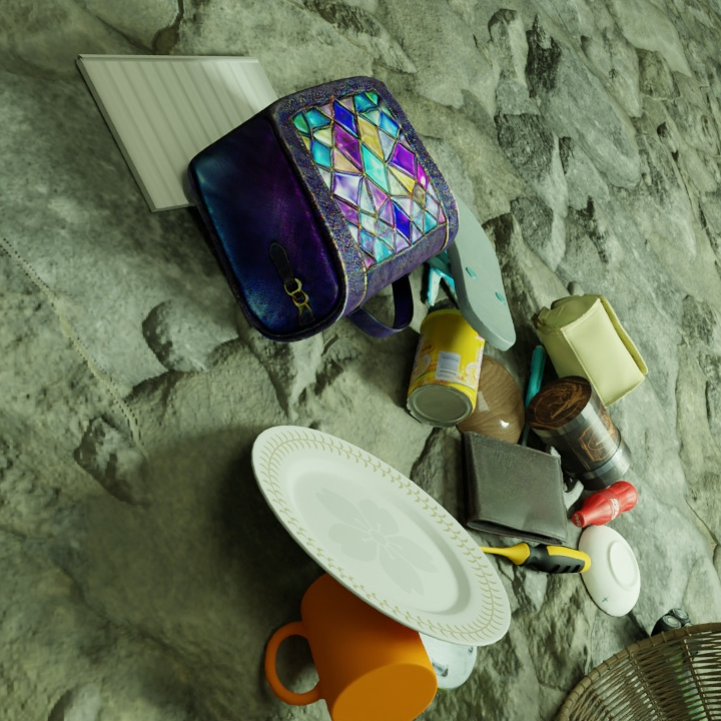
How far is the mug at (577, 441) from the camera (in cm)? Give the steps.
Edges: (547, 384), (608, 486)
True span across the line of sight ≈ 13.1 cm
Span in pixels = √((608 - 547)² + (486 - 384)²) = 119 px
Focal length ≈ 920 px
Depth = focal length × true span / span in pixels = 920 × 13.1 / 119 = 101.3 cm
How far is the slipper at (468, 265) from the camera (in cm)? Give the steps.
Edges: (457, 198), (492, 347)
True span across the line of sight ≈ 16.0 cm
Span in pixels = √((492 - 457)² + (347 - 198)²) = 153 px
Depth = focal length × true span / span in pixels = 920 × 16.0 / 153 = 96.2 cm
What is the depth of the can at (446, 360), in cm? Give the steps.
Edges: (458, 309), (435, 426)
True span across the line of sight ≈ 11.8 cm
Span in pixels = √((458 - 435)² + (426 - 309)²) = 119 px
Depth = focal length × true span / span in pixels = 920 × 11.8 / 119 = 91.2 cm
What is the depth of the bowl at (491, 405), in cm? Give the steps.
Edges: (491, 357), (462, 432)
True span across the line of sight ≈ 8.6 cm
Span in pixels = √((491 - 462)² + (432 - 357)²) = 80 px
Depth = focal length × true span / span in pixels = 920 × 8.6 / 80 = 98.9 cm
